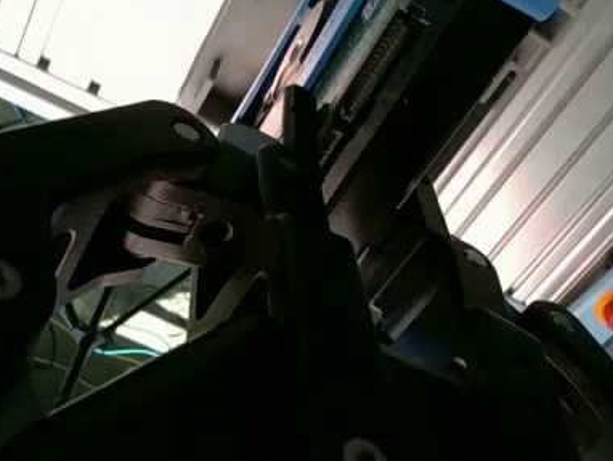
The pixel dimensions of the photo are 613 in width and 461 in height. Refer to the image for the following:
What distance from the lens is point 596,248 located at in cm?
55.2

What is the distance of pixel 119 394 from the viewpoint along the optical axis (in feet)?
0.230

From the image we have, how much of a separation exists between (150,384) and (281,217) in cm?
3.7

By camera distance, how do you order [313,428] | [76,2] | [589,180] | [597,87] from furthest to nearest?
[589,180] → [597,87] → [76,2] → [313,428]

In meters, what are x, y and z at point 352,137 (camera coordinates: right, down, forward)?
(0.010, -0.020, 0.134)

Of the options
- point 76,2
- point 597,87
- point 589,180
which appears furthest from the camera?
point 589,180

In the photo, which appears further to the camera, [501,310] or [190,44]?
[190,44]

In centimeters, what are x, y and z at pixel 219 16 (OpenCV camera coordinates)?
(-6.2, -15.1, 44.0)

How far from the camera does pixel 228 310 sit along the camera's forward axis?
102mm

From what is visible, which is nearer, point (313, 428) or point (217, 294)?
point (313, 428)

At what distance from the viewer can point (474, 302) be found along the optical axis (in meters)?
0.112

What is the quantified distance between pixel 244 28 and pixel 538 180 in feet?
0.866

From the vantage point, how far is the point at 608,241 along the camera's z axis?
54.8 cm

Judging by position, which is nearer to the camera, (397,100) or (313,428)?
(313,428)

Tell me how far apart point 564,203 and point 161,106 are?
0.480 m

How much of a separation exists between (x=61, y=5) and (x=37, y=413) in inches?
16.97

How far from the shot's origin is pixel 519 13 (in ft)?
0.386

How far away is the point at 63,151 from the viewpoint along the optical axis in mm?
92

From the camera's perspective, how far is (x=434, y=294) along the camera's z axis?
121mm

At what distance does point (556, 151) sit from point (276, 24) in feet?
0.793

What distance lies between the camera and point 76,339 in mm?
1209

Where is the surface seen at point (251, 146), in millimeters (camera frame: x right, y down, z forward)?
(-11, -17, 127)

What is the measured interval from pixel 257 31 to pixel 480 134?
0.189 m
